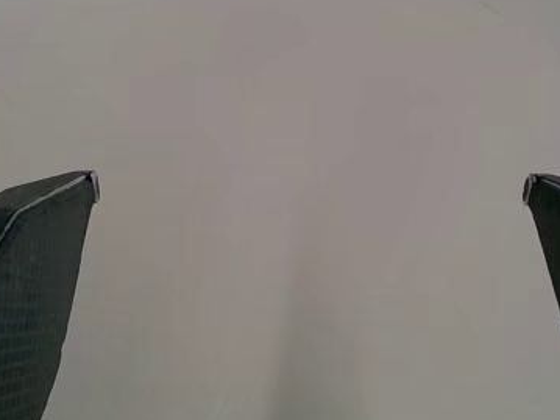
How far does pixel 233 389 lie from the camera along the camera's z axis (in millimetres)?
169

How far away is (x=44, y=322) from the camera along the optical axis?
81 millimetres

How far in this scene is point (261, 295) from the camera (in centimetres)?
19.5

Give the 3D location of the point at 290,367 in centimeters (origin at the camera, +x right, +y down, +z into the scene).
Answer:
(0.3, 4.4, 17.6)

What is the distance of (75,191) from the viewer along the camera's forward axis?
0.094m

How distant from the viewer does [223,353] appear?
17.7 centimetres

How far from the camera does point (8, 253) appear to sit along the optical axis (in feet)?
0.229

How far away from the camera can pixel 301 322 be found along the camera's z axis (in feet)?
0.619

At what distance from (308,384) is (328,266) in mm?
46

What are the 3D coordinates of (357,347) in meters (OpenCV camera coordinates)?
(0.023, 0.040, 0.184)

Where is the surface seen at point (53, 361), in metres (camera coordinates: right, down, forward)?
(-0.031, 0.020, 0.085)

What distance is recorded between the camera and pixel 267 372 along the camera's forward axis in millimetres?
174

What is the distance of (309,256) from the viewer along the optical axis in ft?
0.688
